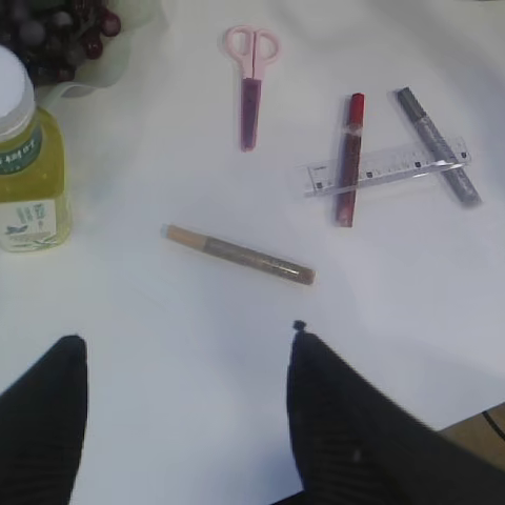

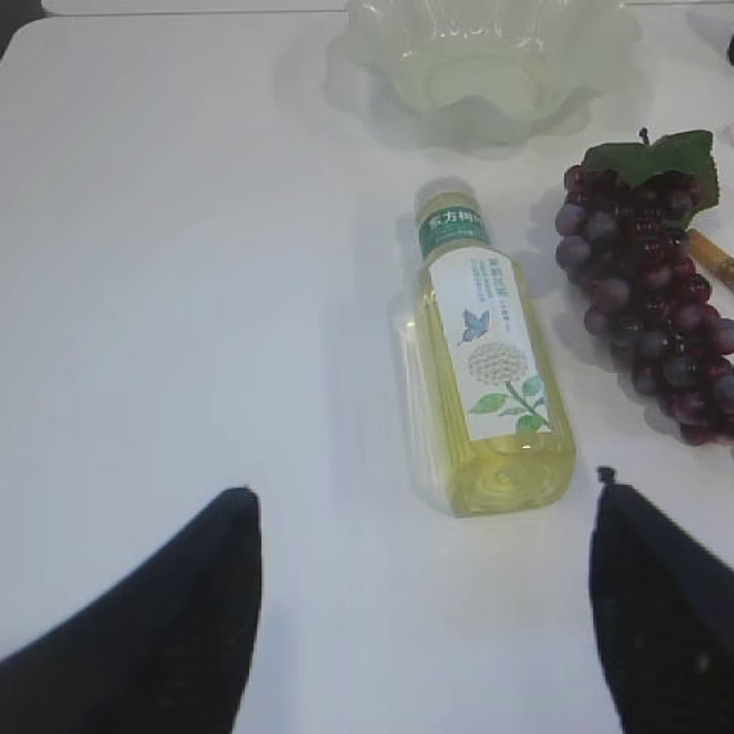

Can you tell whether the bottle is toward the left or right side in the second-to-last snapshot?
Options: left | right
left

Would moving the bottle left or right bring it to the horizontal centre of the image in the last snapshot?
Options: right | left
left

